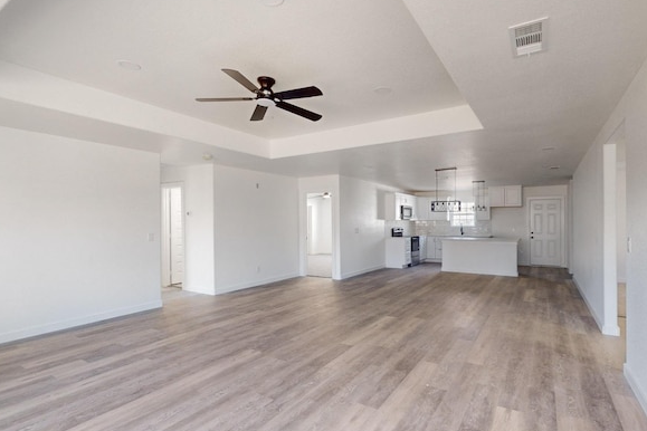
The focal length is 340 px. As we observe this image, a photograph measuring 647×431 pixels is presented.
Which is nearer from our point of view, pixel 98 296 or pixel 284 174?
pixel 98 296

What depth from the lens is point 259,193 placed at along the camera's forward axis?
707 centimetres

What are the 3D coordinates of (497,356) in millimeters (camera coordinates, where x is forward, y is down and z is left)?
(3225, 1361, -1677)

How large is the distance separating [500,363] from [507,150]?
10.6 ft

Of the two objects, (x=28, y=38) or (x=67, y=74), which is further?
(x=67, y=74)

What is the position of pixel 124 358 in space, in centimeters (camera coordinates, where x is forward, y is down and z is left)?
(329, 139, 192)

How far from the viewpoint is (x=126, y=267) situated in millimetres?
4896

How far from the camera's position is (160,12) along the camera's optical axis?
2282 mm

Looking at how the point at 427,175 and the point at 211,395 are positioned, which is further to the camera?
the point at 427,175

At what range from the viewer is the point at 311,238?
43.0 feet

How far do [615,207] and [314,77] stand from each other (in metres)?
3.57

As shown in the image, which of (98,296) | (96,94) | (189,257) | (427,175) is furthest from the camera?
(427,175)

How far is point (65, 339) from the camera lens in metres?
3.84

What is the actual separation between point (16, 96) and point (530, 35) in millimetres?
4015

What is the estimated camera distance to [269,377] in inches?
112

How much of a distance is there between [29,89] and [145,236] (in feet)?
8.15

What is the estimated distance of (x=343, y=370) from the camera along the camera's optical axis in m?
2.96

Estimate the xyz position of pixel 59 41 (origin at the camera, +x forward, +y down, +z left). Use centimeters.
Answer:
(264, -132, 201)

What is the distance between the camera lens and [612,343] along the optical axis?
3.54 m

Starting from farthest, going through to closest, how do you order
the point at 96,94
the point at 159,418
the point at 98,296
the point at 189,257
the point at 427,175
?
the point at 427,175 > the point at 189,257 > the point at 98,296 > the point at 96,94 > the point at 159,418

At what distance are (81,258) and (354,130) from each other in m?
4.01

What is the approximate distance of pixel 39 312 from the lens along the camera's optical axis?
4.05 metres

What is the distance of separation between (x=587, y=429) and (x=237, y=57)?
11.9 ft
